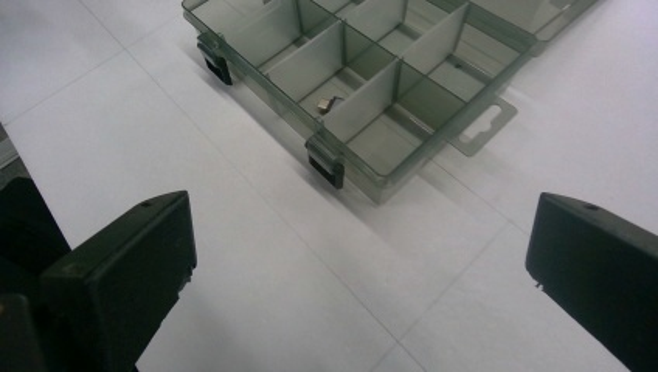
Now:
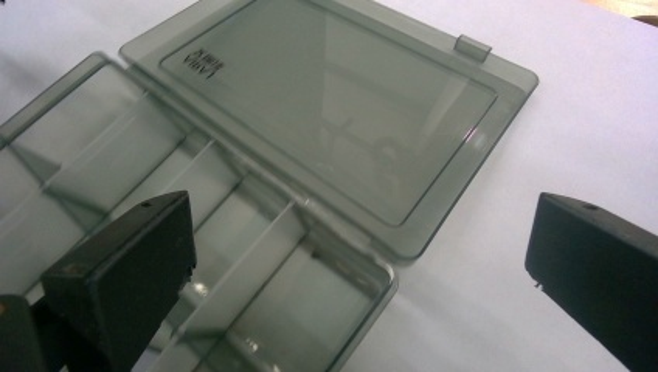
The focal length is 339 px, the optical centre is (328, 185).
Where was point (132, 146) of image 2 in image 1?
out of view
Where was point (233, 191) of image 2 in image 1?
[396, 28]
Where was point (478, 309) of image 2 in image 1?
[572, 105]
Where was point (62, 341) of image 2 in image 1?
on the gripper
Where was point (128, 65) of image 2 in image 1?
out of view
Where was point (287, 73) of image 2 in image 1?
out of view
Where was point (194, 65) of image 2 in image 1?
out of view
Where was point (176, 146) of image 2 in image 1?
[351, 0]
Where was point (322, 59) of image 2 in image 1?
out of view
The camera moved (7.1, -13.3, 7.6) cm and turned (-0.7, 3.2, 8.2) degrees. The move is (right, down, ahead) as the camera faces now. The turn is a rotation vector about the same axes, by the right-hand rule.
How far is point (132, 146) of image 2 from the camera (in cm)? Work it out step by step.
Same point in image 1: out of view, so can't triangulate
Depth by eye ~ 17.4 cm
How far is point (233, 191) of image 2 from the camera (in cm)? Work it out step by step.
Same point in image 1: (396, 28)
Lens distortion: small
Corrected for the turn = (396, 28) rotated by (0.7, -3.2, -8.2) degrees = (354, 17)
Shift in y = 17 - 191 = -174 px
Pixels from centre = 17 - 185 = -168 px
Depth = (focal length * move down - pixels from centre * move ahead) / shift = (339 * (-13.3) - (-168) * 7.6) / (-174) = (-4508.7 - (-1276.8)) / (-174) = -3231.9 / (-174) = 18.6 cm
